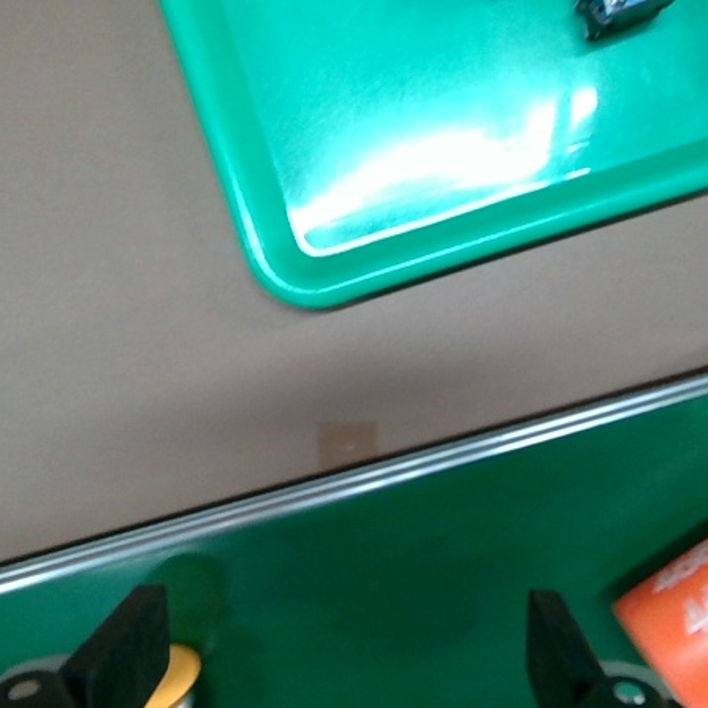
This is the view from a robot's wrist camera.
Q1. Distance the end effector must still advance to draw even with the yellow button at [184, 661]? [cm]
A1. Approximately 6.5 cm.

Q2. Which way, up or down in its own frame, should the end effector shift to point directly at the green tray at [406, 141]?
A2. In the gripper's own frame, the vertical direction toward the green tray at [406, 141] is up.

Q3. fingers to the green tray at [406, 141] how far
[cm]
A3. Distance is 20.3 cm.

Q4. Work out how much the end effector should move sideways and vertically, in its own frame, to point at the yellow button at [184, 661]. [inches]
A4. It's 2.7 in to the left and 2.2 in down in the gripper's frame.

